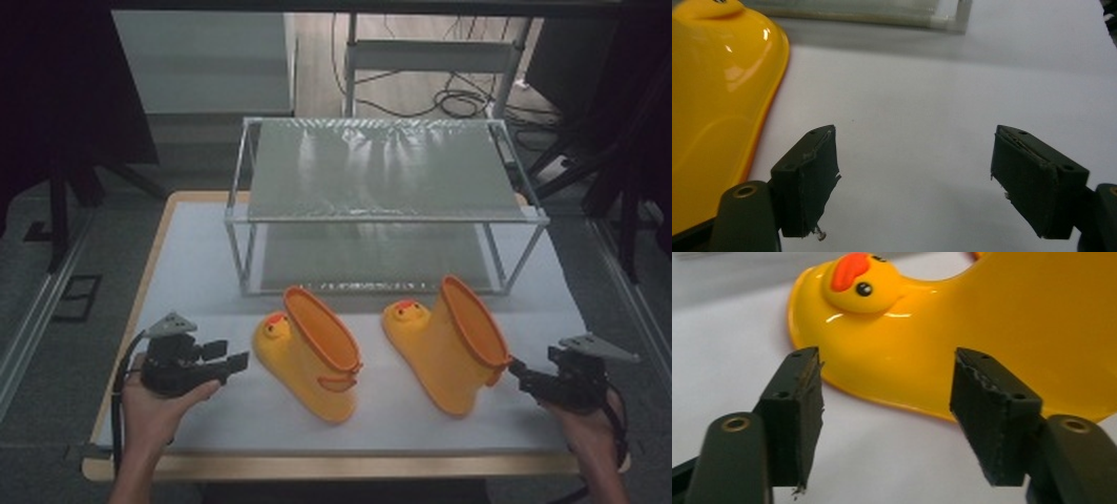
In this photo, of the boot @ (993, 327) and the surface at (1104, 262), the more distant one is the boot @ (993, 327).
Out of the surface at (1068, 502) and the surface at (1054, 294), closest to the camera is the surface at (1068, 502).
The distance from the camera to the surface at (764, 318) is 8 inches.
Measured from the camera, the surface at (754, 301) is 8 inches away.
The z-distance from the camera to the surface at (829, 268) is 7 inches.
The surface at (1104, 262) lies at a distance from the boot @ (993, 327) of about 2 inches.
